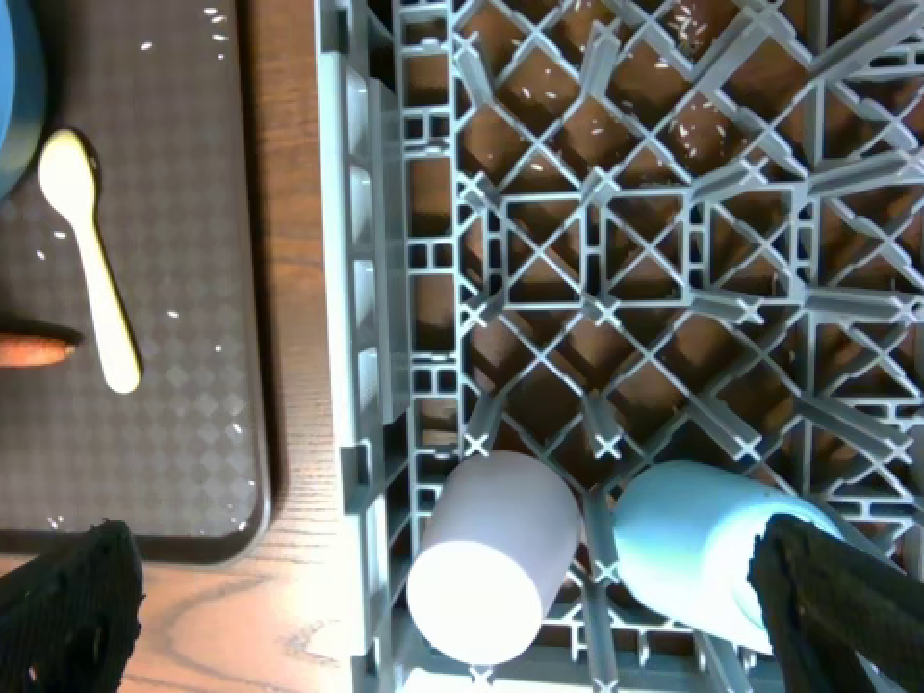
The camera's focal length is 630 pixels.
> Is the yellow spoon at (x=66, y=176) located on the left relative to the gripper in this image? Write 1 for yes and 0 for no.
1
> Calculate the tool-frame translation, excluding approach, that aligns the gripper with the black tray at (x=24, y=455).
left: 271 mm, down: 164 mm
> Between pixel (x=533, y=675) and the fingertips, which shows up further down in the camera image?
pixel (x=533, y=675)
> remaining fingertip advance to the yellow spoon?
301 mm
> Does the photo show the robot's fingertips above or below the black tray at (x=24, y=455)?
below
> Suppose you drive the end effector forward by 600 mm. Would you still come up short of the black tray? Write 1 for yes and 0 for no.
0
